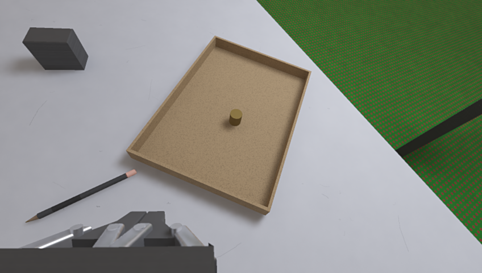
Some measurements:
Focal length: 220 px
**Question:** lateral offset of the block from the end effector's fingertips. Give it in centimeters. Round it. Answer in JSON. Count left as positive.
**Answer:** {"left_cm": 23}

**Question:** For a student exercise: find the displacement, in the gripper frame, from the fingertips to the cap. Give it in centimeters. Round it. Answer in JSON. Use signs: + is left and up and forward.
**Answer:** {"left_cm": -4, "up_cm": 5, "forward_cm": 23}

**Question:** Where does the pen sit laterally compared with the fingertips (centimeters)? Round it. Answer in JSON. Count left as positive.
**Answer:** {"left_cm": 15}

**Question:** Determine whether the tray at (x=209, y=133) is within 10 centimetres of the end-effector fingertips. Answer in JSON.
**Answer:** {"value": false}

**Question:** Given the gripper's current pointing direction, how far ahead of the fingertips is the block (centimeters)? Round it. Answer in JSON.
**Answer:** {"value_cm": 24}

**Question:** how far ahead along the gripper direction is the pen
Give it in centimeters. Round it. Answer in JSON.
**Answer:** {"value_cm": 15}

